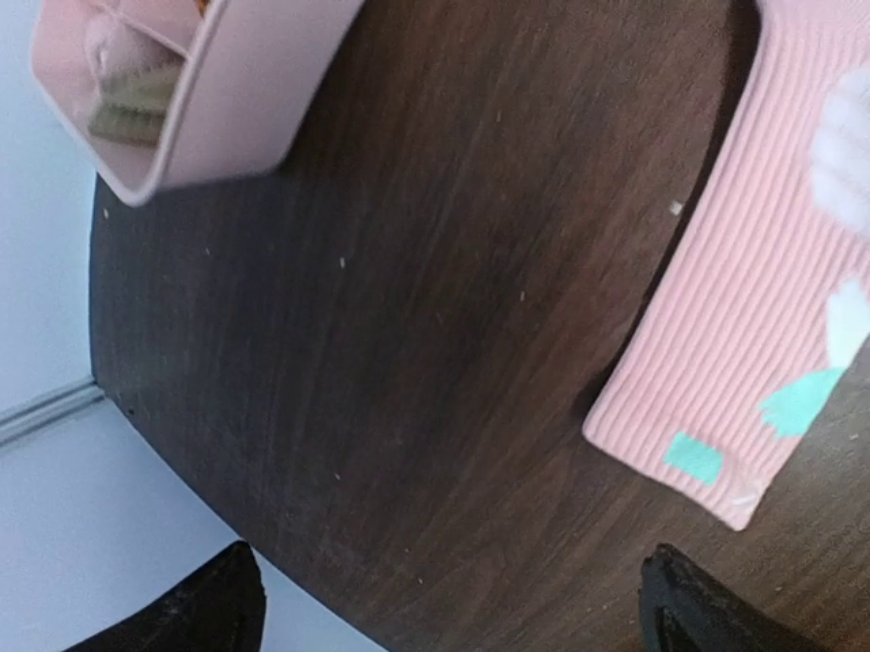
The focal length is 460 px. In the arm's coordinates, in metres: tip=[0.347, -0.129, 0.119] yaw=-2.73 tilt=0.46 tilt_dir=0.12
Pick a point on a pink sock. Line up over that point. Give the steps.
Pink sock: at (756, 322)
Spot straight below the gripper: (566, 393)
Offset right in the picture ≈ 0.073 m
Offset up in the picture ≈ 0.042 m
Picture right, in the arm's axes = (cos(yaw), sin(yaw)) = (cos(-2.73), sin(-2.73)) = (-0.916, -0.400)
Picture up, in the arm's axes = (-sin(yaw), cos(yaw)) = (0.400, -0.916)
Move = offset right × picture right + offset up × picture up = 0.073 × (-0.916, -0.400) + 0.042 × (0.400, -0.916) = (-0.050, -0.068) m
New position = tip + move = (0.347, -0.129) + (-0.050, -0.068) = (0.297, -0.197) m
Length of the move = √((-0.050)² + (-0.068)²) = 0.084 m
Lined up before the move (within 0.02 m)? 0.084 ≥ 0.02, so no
